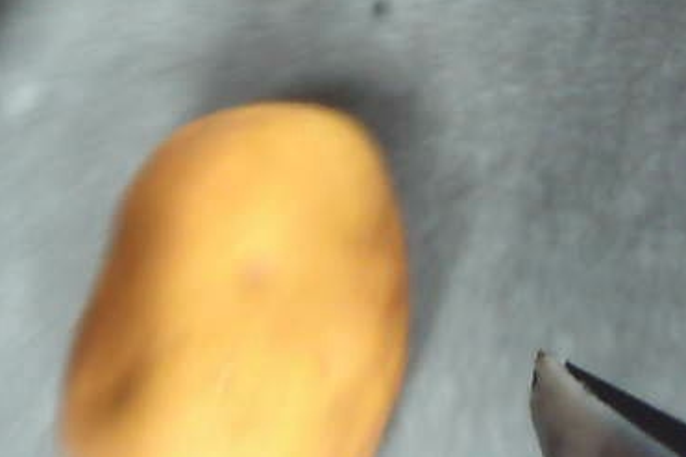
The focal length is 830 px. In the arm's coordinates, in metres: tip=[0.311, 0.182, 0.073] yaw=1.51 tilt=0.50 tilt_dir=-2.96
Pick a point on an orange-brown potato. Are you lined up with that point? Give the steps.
Orange-brown potato: pixel (241, 335)
Going straight down, the gripper lands at: (245, 373)
Error right in the picture ≈ -0.001 m
Error up in the picture ≈ 0.006 m
Picture right, in the arm's axes = (cos(yaw), sin(yaw)) = (cos(1.51), sin(1.51)) = (0.061, 0.998)
Picture up, in the arm's axes = (-sin(yaw), cos(yaw)) = (-0.998, 0.061)
Move = error right × picture right + error up × picture up = -0.001 × (0.061, 0.998) + 0.006 × (-0.998, 0.061) = (-0.006, -0.001) m
New position = tip + move = (0.311, 0.182) + (-0.006, -0.001) = (0.305, 0.181) m
Distance to move = √((-0.006)² + (-0.001)²) = 0.006 m
Lined up (within 0.02 m)? 0.006 < 0.02, so yes
